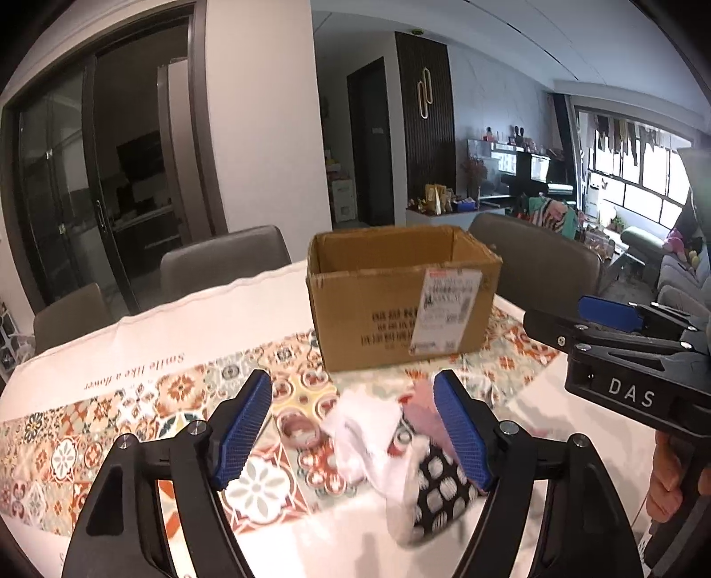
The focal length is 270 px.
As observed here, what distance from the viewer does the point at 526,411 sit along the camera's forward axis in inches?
10.55

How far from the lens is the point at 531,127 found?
2.714m

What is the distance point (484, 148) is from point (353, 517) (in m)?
3.380

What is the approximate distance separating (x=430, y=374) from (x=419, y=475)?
176 mm

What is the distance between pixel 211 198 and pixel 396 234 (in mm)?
1195

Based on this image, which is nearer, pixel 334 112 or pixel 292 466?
pixel 292 466

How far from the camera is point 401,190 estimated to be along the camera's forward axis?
2.597 metres

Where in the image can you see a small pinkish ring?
(302, 430)

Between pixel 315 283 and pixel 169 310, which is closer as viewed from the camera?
pixel 315 283

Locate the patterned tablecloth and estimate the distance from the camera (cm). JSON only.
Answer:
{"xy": [147, 427], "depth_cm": 27.8}

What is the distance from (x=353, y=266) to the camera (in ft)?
1.411

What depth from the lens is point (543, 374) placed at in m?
0.311

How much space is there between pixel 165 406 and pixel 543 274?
0.710 meters

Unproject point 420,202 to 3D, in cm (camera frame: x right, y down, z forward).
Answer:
(64.1, -94.7, 240.4)

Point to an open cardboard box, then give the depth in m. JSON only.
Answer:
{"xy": [400, 303], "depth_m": 0.306}

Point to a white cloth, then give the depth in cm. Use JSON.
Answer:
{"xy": [359, 427], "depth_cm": 28.3}

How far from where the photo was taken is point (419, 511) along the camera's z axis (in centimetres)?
16.0

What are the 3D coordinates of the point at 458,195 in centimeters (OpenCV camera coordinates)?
(117.0, -117.0, 268.0)

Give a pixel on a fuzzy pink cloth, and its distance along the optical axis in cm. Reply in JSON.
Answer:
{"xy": [422, 409], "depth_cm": 25.7}

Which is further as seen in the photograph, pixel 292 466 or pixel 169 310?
pixel 169 310

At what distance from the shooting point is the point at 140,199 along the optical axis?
2537 millimetres

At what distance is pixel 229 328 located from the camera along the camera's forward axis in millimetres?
477
